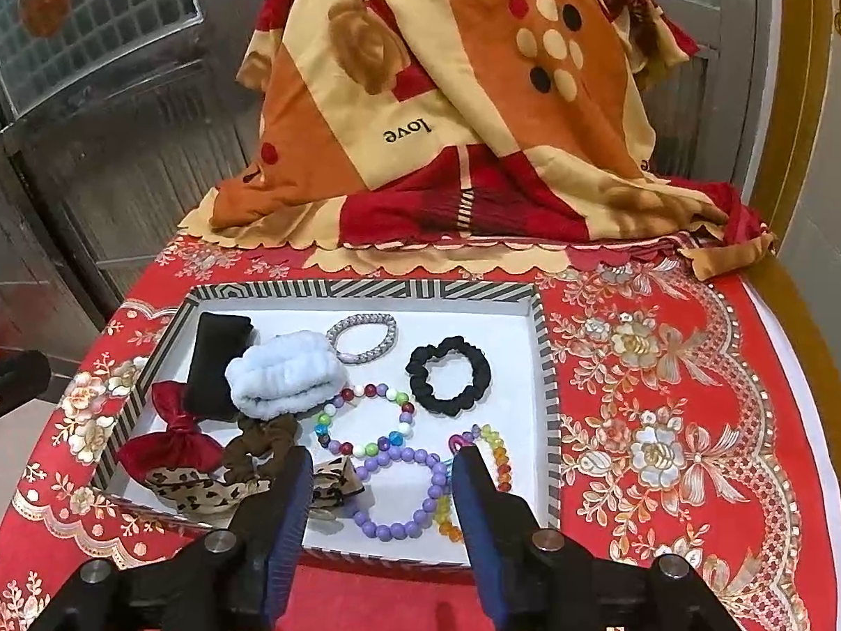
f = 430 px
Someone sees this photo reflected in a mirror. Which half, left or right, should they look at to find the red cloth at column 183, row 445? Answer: right
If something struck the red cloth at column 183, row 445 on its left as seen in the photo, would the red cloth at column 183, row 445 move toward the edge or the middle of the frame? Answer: the middle
